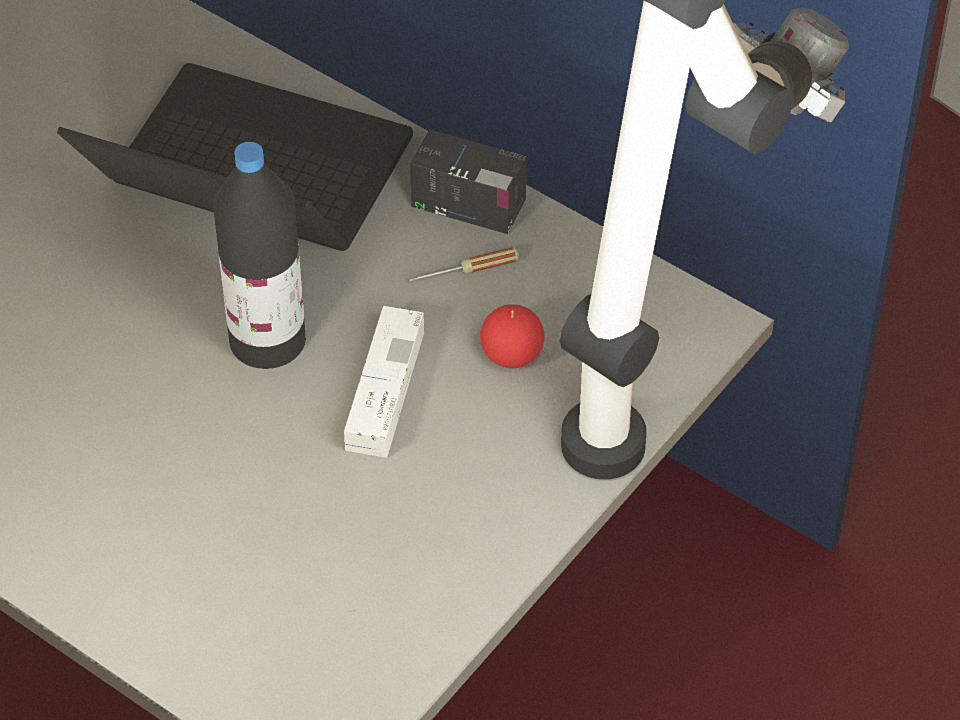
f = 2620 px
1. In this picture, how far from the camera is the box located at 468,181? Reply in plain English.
The box located at 468,181 appears at a camera distance of 307 cm.
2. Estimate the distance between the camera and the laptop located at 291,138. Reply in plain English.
From the viewpoint of this photo, the laptop located at 291,138 is 320 cm away.
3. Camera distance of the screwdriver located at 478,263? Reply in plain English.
From the look of it, the screwdriver located at 478,263 is 306 cm from the camera.
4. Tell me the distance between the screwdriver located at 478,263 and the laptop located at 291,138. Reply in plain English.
Straight-line distance, the screwdriver located at 478,263 to the laptop located at 291,138: 31 cm.
